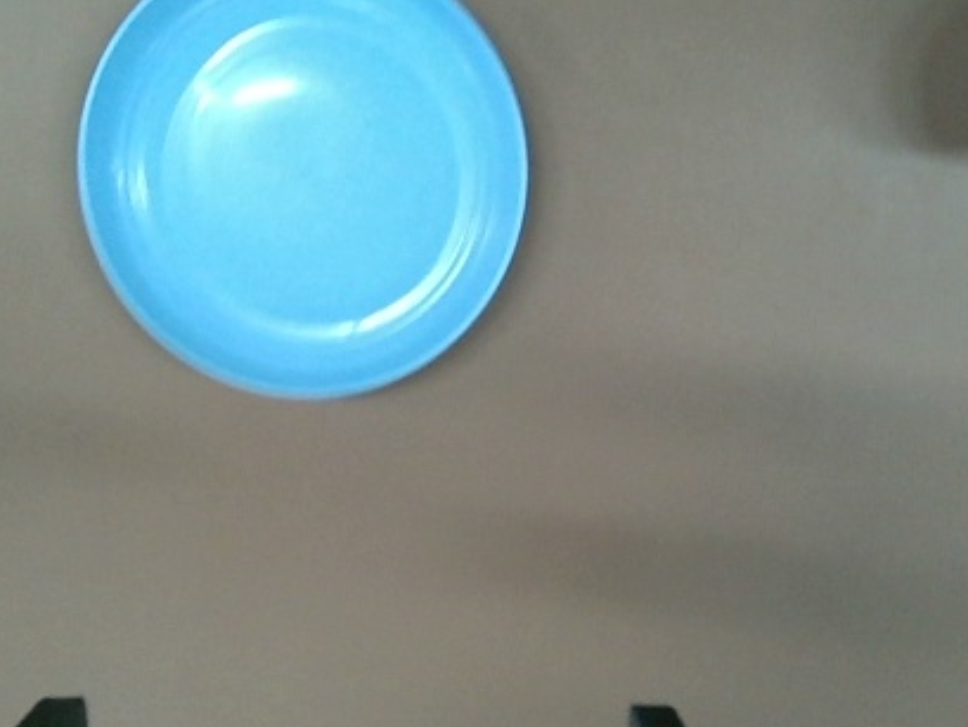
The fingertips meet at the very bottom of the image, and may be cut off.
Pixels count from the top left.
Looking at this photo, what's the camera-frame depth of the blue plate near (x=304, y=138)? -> about 16.5 in
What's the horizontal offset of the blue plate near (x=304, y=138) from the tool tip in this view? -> left by 1.7 in
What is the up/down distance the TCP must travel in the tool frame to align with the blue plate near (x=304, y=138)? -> up by 5.7 in
